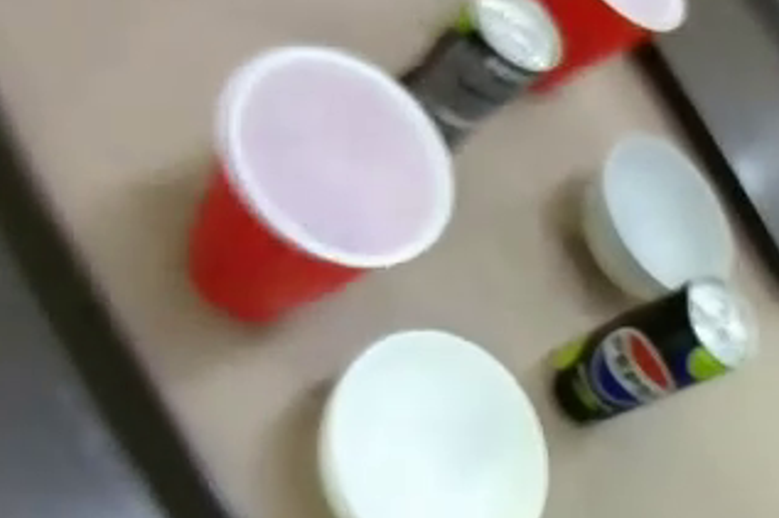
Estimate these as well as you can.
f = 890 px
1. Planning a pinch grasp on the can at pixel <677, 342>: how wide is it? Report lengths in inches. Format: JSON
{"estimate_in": 1.9}
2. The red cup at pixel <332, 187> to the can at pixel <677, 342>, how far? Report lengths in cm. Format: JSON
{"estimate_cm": 18.0}
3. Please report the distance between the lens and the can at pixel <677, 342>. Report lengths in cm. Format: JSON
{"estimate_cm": 43.0}
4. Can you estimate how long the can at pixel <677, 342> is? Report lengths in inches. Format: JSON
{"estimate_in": 4.6}
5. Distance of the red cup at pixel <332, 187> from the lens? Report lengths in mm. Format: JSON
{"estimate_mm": 400}
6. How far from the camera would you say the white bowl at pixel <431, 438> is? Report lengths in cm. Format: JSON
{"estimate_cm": 40.4}
